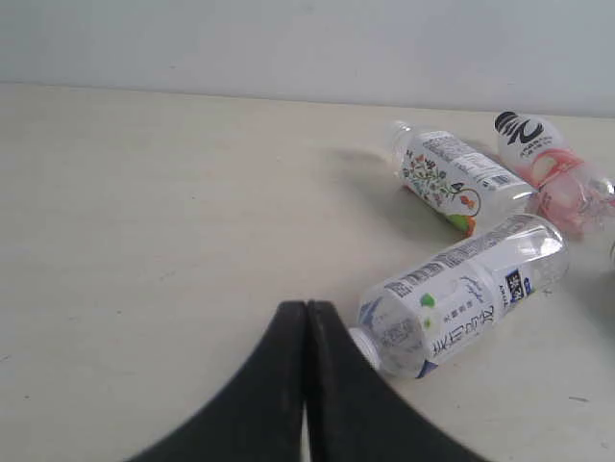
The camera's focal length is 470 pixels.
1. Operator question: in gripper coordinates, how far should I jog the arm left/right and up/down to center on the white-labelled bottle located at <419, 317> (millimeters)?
Go 67 mm right and 90 mm down.
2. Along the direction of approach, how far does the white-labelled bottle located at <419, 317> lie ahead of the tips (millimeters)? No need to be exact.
I'd say 145 mm.
